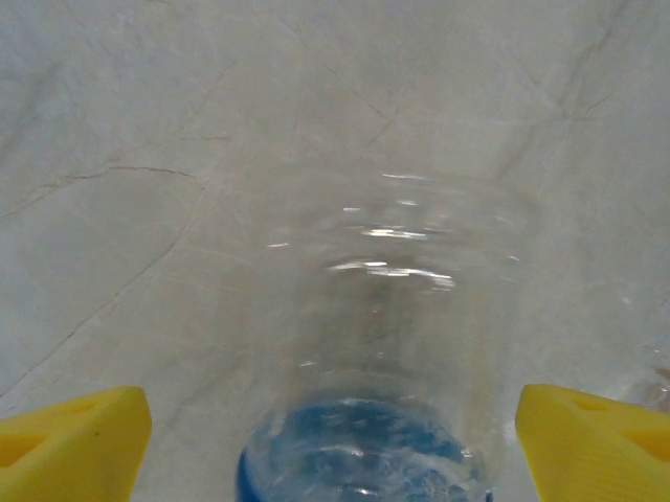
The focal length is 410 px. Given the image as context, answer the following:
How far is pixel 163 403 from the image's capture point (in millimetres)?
142

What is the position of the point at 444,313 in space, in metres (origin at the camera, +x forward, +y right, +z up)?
(0.133, 0.037, -0.020)

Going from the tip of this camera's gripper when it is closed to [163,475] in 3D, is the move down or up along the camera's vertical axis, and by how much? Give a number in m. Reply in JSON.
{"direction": "down", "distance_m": 0.044}

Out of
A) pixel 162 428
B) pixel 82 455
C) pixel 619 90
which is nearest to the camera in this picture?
pixel 82 455

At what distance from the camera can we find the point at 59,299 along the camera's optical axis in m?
0.140

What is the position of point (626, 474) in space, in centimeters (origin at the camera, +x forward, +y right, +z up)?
(6.1, 4.5, -3.3)

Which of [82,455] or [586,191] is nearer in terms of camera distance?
[82,455]

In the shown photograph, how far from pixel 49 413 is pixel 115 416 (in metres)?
0.011

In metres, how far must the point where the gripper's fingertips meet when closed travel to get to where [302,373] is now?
0.046

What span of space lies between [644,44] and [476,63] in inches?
1.92

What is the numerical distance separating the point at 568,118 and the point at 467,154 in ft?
0.105

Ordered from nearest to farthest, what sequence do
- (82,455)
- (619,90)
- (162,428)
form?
(82,455) < (619,90) < (162,428)

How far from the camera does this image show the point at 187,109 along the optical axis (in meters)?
0.130

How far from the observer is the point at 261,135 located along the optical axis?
0.426 ft

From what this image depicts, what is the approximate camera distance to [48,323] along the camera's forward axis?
0.463ft

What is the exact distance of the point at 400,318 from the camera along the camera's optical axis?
13.4 cm

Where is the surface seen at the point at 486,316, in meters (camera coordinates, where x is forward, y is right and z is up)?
(0.132, 0.051, -0.021)

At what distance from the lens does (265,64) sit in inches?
5.01

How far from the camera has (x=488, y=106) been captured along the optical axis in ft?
0.410

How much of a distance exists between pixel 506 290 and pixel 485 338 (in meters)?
0.017

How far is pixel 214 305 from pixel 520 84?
0.392 ft

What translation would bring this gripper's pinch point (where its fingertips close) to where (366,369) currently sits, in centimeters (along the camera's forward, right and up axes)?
(4.4, 1.2, -0.4)

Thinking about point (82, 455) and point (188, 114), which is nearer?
point (82, 455)

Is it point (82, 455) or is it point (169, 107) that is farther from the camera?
point (169, 107)

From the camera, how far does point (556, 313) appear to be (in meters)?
0.131

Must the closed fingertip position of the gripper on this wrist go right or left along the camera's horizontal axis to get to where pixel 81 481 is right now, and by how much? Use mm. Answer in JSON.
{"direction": "left", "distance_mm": 43}

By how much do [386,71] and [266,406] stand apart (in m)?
0.116
